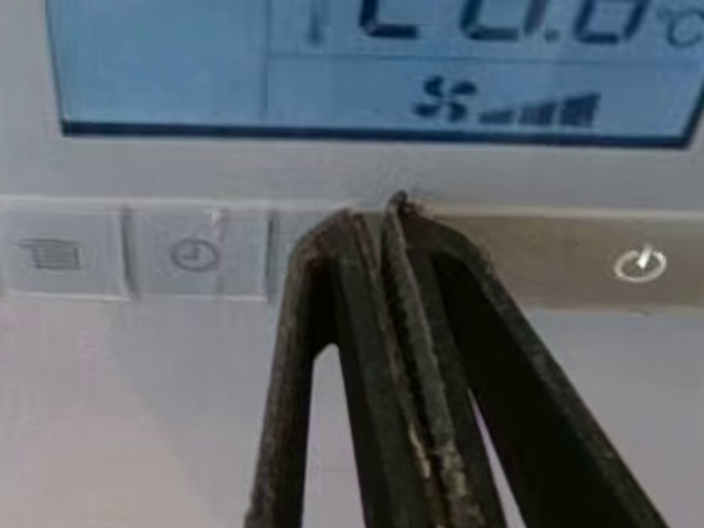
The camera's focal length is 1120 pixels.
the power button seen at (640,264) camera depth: 126 mm
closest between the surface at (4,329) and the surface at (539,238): the surface at (539,238)
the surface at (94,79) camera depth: 104 mm
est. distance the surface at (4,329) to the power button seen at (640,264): 92 mm
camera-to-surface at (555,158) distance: 115 mm
